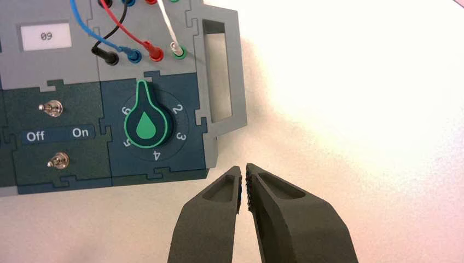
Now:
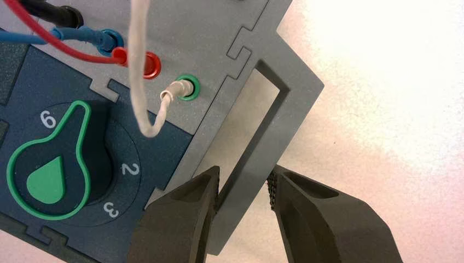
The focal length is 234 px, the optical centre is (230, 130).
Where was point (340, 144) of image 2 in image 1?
[326, 148]
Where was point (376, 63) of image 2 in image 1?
[352, 100]
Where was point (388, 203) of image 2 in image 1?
[353, 191]
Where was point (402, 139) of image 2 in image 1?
[364, 150]
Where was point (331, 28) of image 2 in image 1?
[327, 76]
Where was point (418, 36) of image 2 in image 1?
[377, 88]
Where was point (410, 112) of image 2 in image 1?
[370, 133]
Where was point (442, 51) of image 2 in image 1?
[390, 99]
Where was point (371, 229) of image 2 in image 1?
on the gripper
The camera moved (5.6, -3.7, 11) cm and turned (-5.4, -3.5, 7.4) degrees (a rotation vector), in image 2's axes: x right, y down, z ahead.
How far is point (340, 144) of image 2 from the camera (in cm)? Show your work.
Same point in image 1: (326, 148)
Lens distortion: small
Without the rotation = (326, 148) rotated by (5.4, 3.5, -7.4) degrees = (343, 112)
Disparity in y = 112 − 144 = -32 px
Pixels from centre = 112 − 130 = -18 px
Depth = (focal length × move down − pixels from centre × move ahead) / disparity = (234 × (-3.7) − (-18) × 11) / (-32) = (-865.8 − (-198)) / (-32) = -667.8 / (-32) = 20.9 cm
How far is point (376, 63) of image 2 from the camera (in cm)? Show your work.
Same point in image 1: (352, 100)
Lens distortion: small
Without the rotation = (352, 100) rotated by (5.4, 3.5, -7.4) degrees = (367, 58)
Disparity in x = 367 − 376 = -9 px, too small to triangulate
Estimated depth ≈ 19.8 cm
